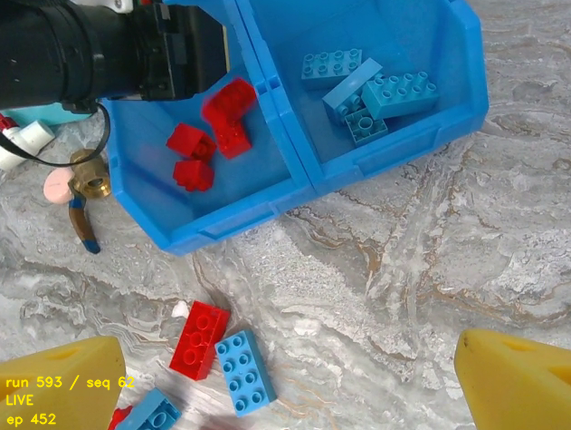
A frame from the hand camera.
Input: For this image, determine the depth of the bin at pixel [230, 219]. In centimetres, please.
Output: 32.1
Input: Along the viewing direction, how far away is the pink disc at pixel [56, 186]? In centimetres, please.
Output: 44.9
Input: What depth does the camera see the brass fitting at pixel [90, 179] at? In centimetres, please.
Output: 41.2
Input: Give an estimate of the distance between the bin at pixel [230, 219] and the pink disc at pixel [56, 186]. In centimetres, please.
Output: 27.9
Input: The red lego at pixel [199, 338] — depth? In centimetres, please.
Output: 33.1
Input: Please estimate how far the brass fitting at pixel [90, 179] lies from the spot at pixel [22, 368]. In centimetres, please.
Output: 39.0
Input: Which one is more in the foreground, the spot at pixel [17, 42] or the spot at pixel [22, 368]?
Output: spot at pixel [22, 368]
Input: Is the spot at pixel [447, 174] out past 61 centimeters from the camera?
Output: no
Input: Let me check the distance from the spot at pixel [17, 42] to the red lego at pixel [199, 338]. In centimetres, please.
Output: 26.0
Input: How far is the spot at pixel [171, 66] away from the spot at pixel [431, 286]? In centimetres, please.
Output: 26.4
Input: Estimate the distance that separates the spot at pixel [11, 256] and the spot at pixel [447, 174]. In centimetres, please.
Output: 53.6
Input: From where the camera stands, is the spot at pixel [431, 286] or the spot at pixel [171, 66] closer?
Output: spot at pixel [171, 66]
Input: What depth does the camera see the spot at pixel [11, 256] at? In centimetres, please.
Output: 46.1
